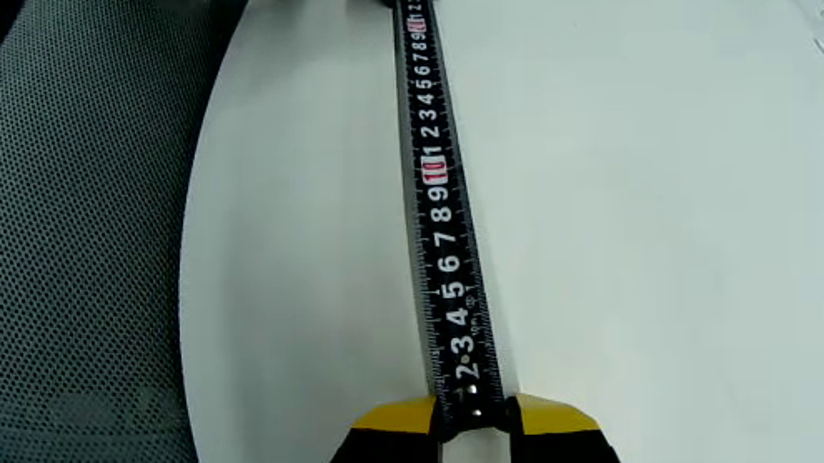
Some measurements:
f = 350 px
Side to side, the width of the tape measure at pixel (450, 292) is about 2.3 cm.
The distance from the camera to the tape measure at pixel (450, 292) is 12.7 cm.
